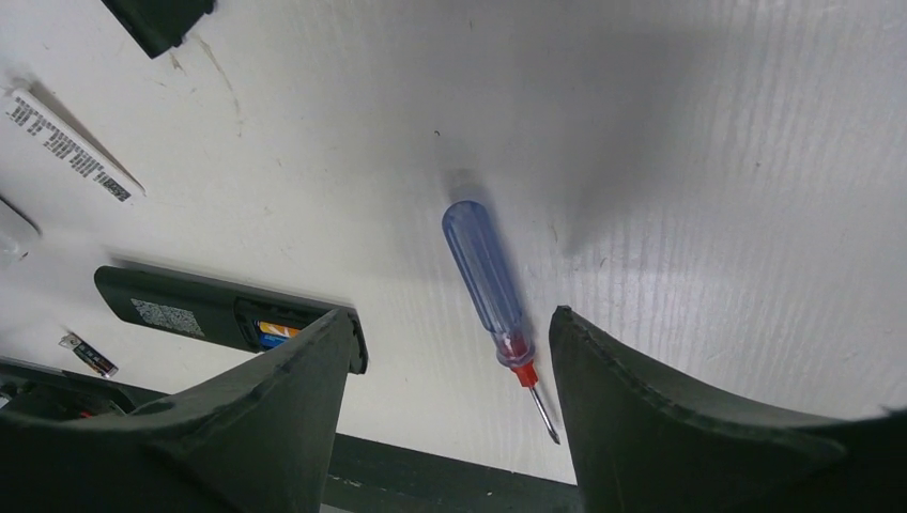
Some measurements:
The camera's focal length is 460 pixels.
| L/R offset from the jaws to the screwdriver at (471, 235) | Right: 0.7 cm |
